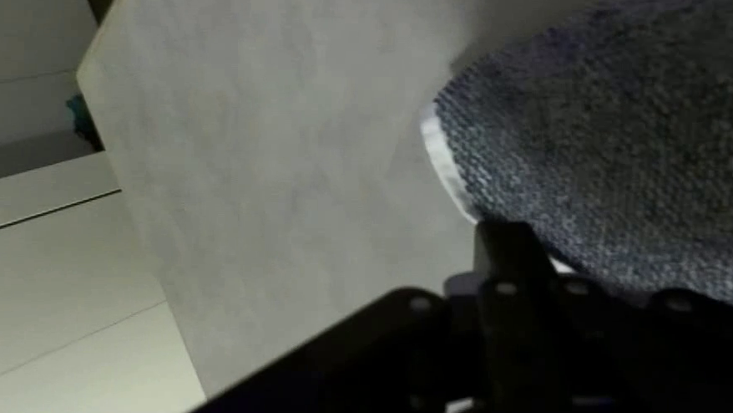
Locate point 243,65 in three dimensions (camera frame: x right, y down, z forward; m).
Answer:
(-0.080, -0.092, 0.403)

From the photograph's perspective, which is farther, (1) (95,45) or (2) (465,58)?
(1) (95,45)

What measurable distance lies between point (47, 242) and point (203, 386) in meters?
0.782

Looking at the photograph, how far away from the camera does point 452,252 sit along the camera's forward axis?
0.315 metres

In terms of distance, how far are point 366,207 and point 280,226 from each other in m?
0.100

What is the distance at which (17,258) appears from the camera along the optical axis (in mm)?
1229

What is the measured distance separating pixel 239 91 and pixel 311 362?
33.8 centimetres

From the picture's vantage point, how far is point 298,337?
1.529 ft

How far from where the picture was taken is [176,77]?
47.4cm

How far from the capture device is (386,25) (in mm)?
298

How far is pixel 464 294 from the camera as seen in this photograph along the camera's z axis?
0.136 meters

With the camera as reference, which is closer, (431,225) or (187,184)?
(431,225)

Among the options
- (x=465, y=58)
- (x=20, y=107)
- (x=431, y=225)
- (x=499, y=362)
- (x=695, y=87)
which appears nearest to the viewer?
(x=499, y=362)

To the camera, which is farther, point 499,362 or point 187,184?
point 187,184

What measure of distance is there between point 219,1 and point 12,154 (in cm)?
184.6

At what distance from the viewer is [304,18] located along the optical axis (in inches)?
13.46

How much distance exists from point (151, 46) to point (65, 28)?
1.895 meters

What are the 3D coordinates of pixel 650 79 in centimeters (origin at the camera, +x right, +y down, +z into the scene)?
(8.8, -3.9, 18.4)

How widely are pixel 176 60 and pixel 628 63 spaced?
36.2 cm

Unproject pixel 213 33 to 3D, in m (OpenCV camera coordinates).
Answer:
(-0.103, -0.116, 0.415)

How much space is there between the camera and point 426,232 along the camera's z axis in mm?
324

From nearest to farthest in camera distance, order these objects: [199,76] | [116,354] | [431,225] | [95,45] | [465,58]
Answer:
[465,58] < [431,225] < [199,76] < [95,45] < [116,354]

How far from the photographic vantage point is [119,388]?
1.334 m
